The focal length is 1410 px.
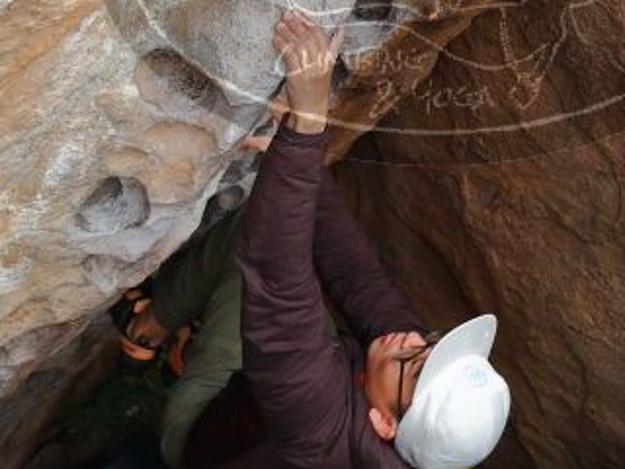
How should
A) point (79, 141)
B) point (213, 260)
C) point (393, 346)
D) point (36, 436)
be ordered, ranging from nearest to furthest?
point (79, 141), point (393, 346), point (213, 260), point (36, 436)

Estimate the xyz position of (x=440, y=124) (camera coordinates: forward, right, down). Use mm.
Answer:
(2000, 183, -158)

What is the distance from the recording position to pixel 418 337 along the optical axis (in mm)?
1650

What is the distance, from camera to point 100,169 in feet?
4.73

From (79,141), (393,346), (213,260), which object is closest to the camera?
(79,141)

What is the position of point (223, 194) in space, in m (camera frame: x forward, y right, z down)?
(1.78, -0.11, -0.05)

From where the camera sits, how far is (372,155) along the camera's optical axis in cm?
221

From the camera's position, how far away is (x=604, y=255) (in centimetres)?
193

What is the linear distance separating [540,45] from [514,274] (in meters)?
0.47

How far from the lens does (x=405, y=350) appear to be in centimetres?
163

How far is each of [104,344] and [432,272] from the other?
1.88ft

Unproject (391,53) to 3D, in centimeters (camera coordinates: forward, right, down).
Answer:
(171, 10, -22)

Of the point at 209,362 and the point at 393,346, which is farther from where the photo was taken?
the point at 209,362

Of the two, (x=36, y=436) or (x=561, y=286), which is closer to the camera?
(x=561, y=286)

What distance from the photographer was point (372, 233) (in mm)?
2377

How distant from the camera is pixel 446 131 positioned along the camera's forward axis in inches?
78.7

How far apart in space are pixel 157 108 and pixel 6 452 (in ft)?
3.89

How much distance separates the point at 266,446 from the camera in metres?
1.73

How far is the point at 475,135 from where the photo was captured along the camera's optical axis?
197 cm

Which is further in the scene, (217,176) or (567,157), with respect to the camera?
(567,157)

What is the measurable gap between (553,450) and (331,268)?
718 mm

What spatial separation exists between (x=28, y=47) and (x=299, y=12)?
27 cm

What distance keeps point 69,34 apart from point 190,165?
0.97ft
